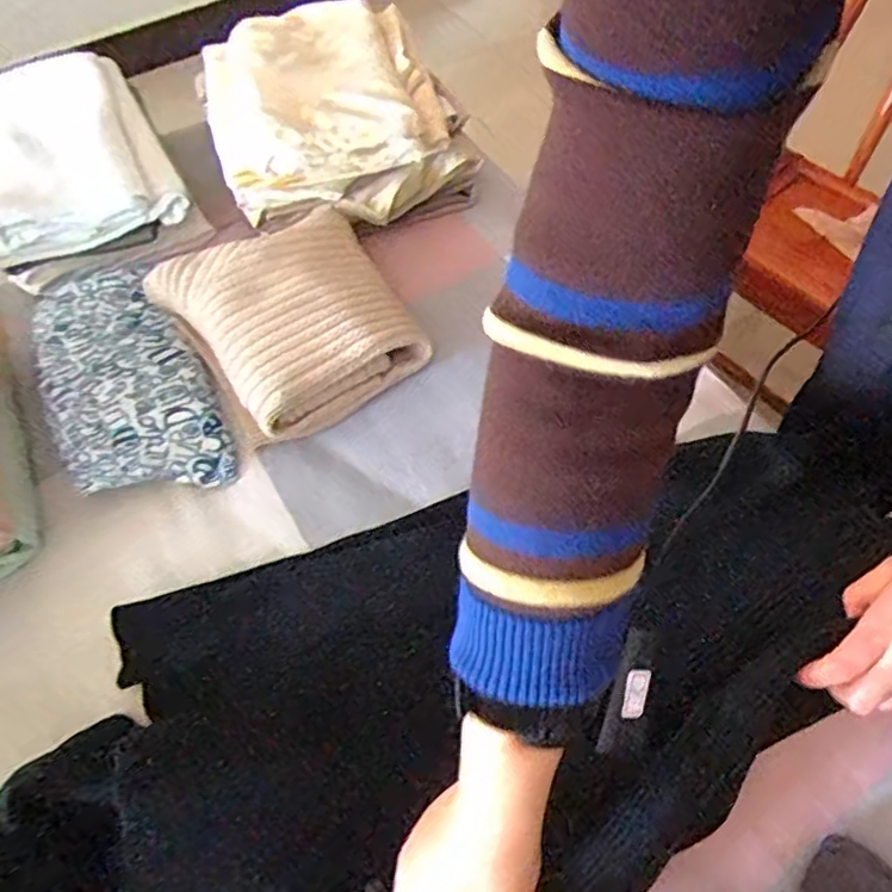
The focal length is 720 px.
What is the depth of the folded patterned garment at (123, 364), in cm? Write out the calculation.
Opposite edges: (99, 265), (180, 484)
True span ≈ 21.5 cm
Span in the image = √((180 − 99)² + (484 − 265)²) = 233 px
Distance from the camera = focal length × true span / span in the image = 720 × 21.5 / 233 = 66.4 cm
